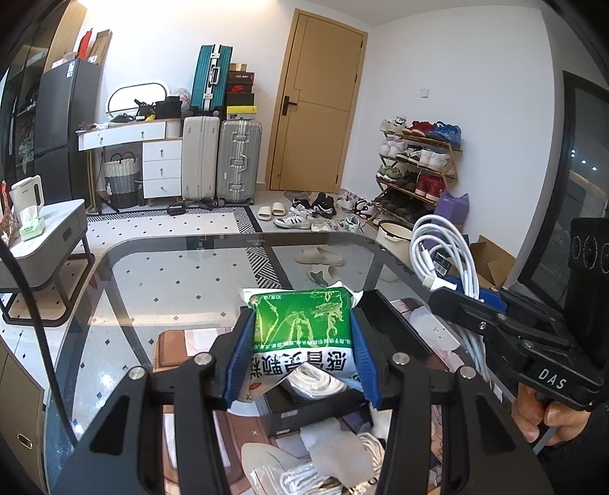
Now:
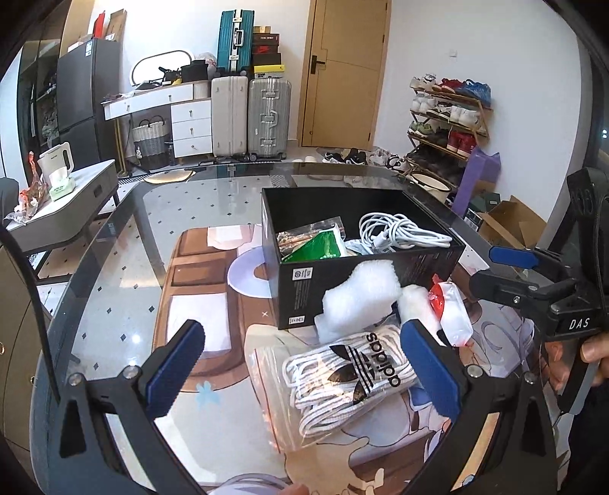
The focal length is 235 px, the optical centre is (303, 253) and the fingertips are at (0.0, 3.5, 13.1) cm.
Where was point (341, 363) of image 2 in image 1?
[328, 474]
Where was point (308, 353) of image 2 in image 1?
[300, 469]
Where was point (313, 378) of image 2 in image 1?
[307, 488]
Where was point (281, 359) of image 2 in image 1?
[277, 475]
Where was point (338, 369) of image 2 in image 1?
[326, 479]
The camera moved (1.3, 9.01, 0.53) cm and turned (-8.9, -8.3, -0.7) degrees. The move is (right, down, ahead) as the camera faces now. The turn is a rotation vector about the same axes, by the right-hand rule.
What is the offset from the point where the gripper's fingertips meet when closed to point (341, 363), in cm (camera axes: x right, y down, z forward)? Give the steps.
Same point in image 1: (328, 474)
Lens distortion: too large to triangulate
Depth by eye ≈ 14.5 cm
Right of the camera ≈ 2.6 cm
Down from the camera ≈ 7.4 cm
Offset = (right, down, depth) − fingertips = (2.6, 7.4, 14.5) − (0.0, 3.5, 13.1) = (2.6, 3.9, 1.4) cm
Is that point where the fingertips would close? no
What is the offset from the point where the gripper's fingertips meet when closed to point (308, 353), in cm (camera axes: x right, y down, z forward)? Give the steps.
Same point in image 1: (300, 469)
Lens distortion: too large to triangulate
Depth by eye ≈ 15.3 cm
Right of the camera ≈ 0.4 cm
Down from the camera ≈ 7.0 cm
Offset = (right, down, depth) − fingertips = (0.4, 7.0, 15.3) − (0.0, 3.5, 13.1) = (0.4, 3.5, 2.2) cm
Is that point where the fingertips would close? no
